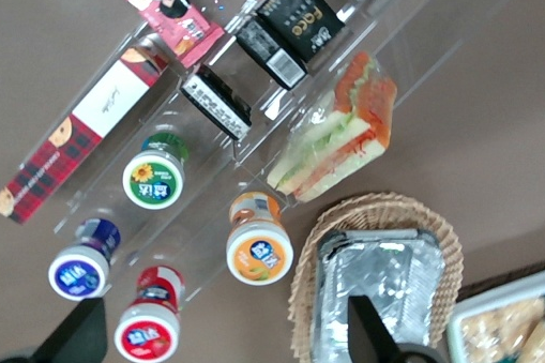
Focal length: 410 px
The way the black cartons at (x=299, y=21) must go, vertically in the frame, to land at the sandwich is down.
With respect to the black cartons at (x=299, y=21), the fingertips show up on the left side of the frame.
